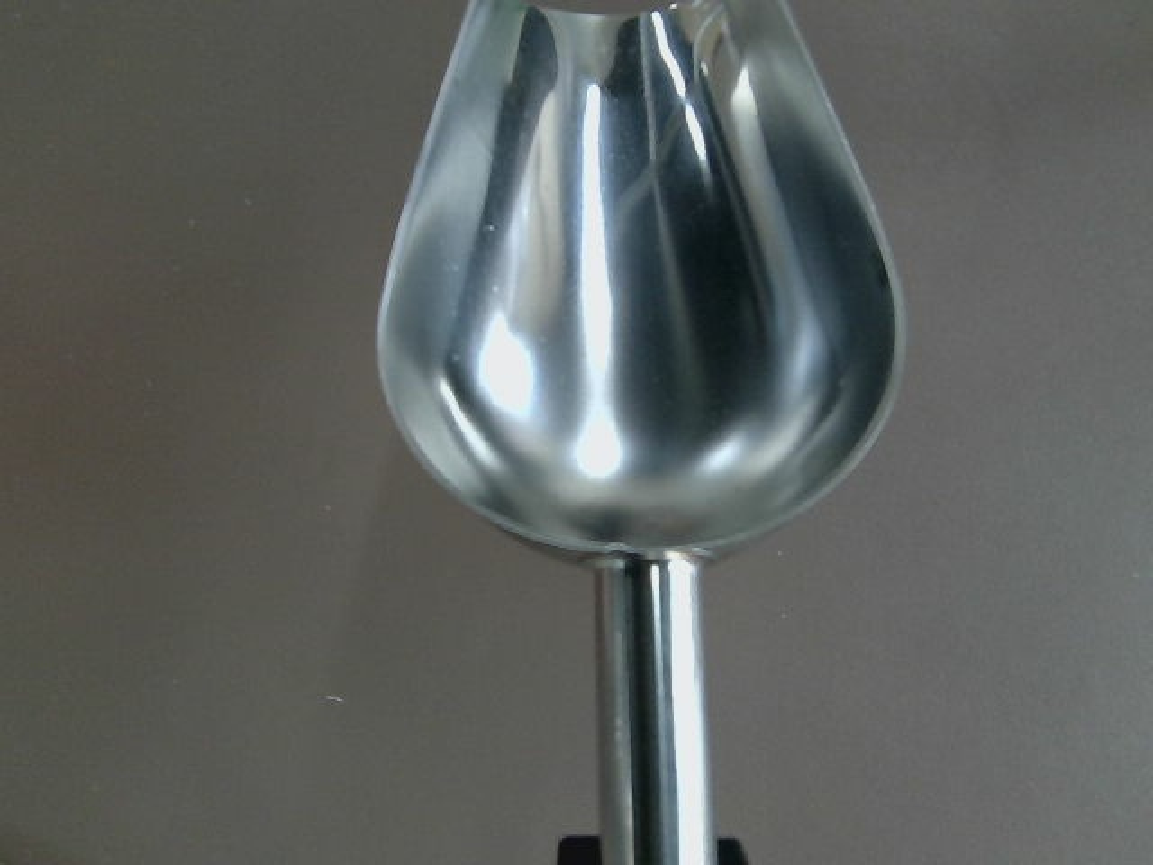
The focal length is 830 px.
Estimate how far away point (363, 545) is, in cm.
33.1
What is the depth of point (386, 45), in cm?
36.6
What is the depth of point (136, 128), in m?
0.371
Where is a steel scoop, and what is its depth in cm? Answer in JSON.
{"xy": [638, 343], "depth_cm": 17.5}
